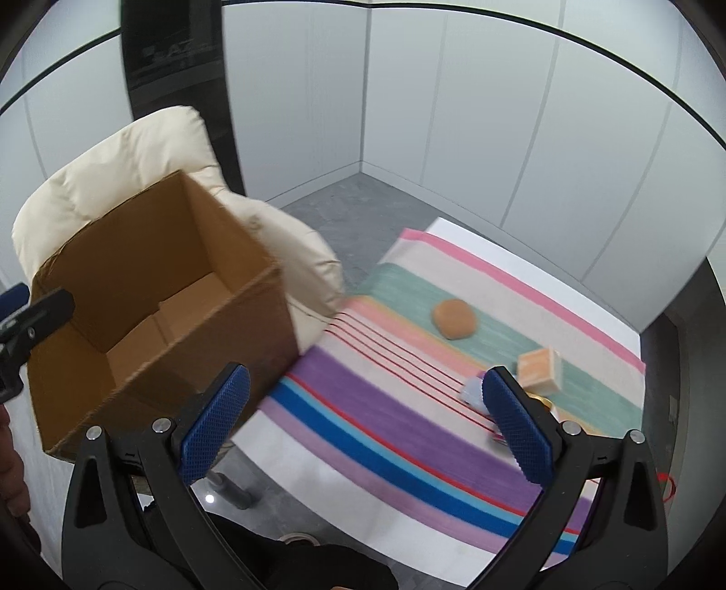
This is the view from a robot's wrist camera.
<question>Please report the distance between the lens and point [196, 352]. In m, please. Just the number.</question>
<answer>0.186</answer>
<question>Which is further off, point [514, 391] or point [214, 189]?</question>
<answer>point [214, 189]</answer>
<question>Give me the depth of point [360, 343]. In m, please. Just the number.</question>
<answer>0.363</answer>
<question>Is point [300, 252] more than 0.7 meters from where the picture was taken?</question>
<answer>nope</answer>
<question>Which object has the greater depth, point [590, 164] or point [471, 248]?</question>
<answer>point [590, 164]</answer>
